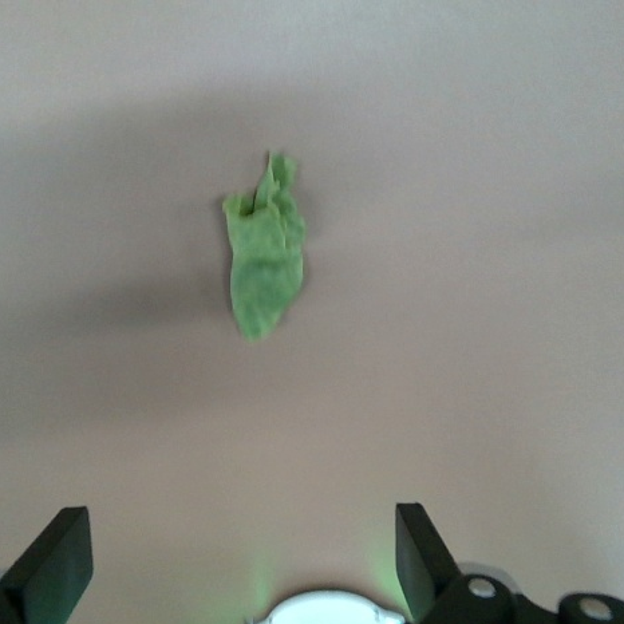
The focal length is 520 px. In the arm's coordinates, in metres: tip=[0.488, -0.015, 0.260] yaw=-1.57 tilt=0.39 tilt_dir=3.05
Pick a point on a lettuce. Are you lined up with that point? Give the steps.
Lettuce: pixel (267, 259)
Spot straight below the gripper: (272, 246)
Error right in the picture ~ -0.004 m
Error up in the picture ~ -0.010 m
Picture right, in the arm's axes = (cos(yaw), sin(yaw)) = (cos(-1.57), sin(-1.57)) = (0.001, -1.000)
Picture up, in the arm's axes = (-sin(yaw), cos(yaw)) = (1.000, 0.001)
Move = error right * picture right + error up * picture up = -0.004 * (0.001, -1.000) + (-0.010) * (1.000, 0.001) = (-0.010, 0.004) m
Goal = tip + move = (0.488, -0.015) + (-0.010, 0.004) = (0.478, -0.011) m
Length of the move = sqrt((-0.010)**2 + 0.004**2) = 0.011 m
Lined up (within 0.02 m)? 0.011 < 0.02, so yes
